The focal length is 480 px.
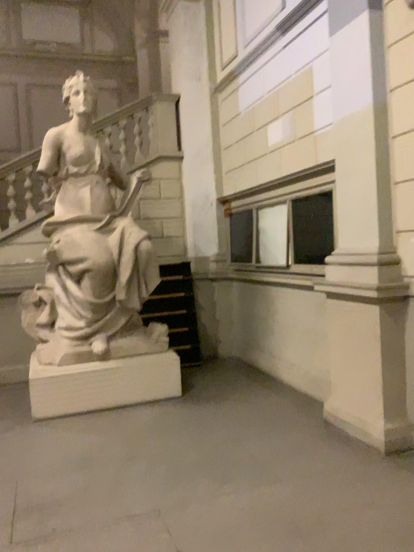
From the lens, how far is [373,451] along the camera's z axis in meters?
3.68

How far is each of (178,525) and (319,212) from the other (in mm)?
3173

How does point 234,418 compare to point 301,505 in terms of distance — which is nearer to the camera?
point 301,505

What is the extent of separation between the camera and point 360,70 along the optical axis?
3.87 meters

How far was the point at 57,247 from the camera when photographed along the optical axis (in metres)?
4.94

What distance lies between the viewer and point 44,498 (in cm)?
320

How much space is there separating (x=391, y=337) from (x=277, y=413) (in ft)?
4.66

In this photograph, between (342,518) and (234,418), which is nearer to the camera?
(342,518)

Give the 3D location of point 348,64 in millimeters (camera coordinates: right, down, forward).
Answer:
(1223, -1827, 4086)

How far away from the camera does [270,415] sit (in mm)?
4515

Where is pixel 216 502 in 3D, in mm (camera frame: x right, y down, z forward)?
(61, 1437, 3054)

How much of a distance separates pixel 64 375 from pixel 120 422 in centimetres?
79

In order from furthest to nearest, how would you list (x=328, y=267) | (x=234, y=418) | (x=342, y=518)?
(x=234, y=418)
(x=328, y=267)
(x=342, y=518)

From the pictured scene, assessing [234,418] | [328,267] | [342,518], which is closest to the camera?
[342,518]

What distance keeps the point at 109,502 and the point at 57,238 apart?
276 centimetres

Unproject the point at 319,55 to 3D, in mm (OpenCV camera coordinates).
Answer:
(1092, -2139, 4587)

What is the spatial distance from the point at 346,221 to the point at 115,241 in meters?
2.30

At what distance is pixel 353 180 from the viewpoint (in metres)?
4.05

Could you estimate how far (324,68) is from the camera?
4525mm

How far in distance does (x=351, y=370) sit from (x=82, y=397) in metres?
2.66

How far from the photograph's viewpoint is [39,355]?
16.4 feet

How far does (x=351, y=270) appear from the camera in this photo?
157 inches
